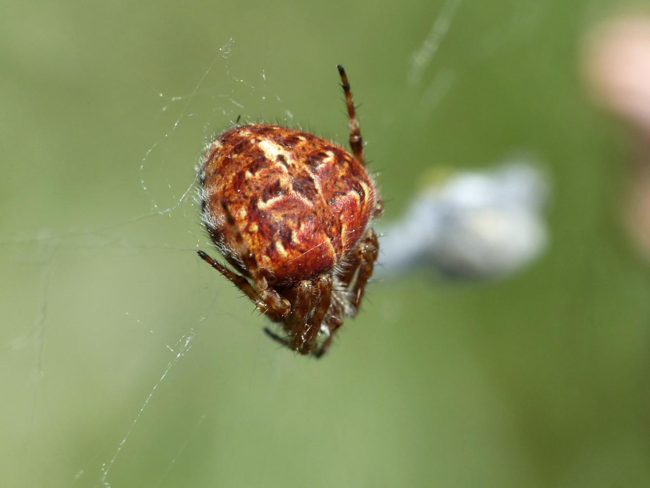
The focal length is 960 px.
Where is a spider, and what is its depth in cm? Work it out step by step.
Location: (293, 225)
Opposite edges: (264, 124), (324, 352)
Span in the image = √((324 - 264)² + (352 - 124)²) = 236 px
Actual span ≈ 1.1 cm
Depth = focal length · actual span / span in the image = 960 · 1.1 / 236 = 4.5 cm
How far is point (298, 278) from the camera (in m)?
0.04
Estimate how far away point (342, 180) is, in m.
0.04
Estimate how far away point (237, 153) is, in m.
0.04
